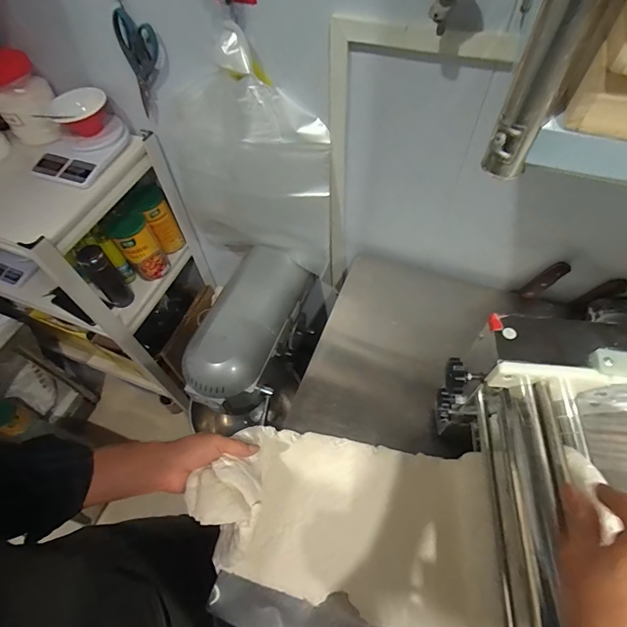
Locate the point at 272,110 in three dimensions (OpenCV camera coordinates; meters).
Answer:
(-0.077, -0.381, 0.717)

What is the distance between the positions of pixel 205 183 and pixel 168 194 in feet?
0.751

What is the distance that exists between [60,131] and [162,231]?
33.7 cm

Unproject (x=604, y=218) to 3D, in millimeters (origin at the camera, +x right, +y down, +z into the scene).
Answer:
(553, -181, 724)

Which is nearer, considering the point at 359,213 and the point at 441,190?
the point at 441,190

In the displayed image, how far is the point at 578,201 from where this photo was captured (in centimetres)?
72.4

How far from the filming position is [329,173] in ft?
2.637

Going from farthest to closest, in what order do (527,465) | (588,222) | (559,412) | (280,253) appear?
(280,253) > (588,222) > (559,412) > (527,465)

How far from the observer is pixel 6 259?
1.199 meters

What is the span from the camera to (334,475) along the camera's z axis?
26.46 inches

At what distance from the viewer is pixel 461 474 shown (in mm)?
641

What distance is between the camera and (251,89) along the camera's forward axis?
696 mm

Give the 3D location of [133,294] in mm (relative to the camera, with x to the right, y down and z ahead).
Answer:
(-546, -59, 1155)

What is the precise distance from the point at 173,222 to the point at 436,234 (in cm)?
76.9

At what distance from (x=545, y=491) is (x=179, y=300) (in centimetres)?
120.2

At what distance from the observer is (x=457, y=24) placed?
539 mm

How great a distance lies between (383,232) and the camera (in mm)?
935

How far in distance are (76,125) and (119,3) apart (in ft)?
0.935

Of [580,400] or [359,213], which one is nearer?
[580,400]

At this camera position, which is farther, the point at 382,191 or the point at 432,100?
the point at 382,191

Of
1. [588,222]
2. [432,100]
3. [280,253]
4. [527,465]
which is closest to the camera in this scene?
[527,465]

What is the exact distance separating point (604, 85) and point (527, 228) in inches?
23.25

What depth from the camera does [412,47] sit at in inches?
22.69
